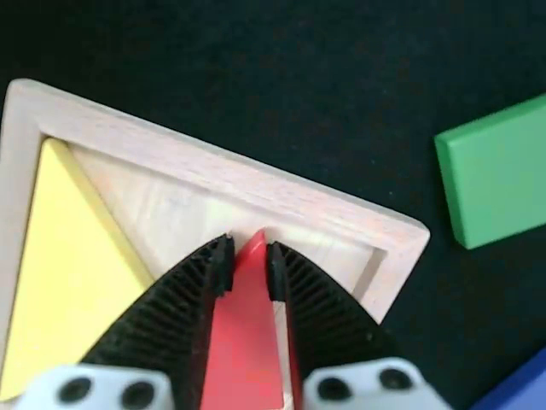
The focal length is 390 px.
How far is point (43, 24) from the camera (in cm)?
10.1
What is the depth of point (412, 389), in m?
0.073
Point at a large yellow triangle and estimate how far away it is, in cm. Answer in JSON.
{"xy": [82, 275], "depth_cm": 12.3}
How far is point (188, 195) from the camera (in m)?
0.121
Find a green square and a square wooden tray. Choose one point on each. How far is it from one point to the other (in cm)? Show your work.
Green square: pixel (491, 157), depth: about 11.3 cm
Square wooden tray: pixel (175, 191), depth: about 12.0 cm
Offset across the image: about 9.4 cm
Depth offset = 12.0 - 11.3 = 0.7 cm
Total distance = sqrt(offset across the image^2 + depth offset^2) = sqrt(9.4^2 + 0.7^2) = 9.4 cm
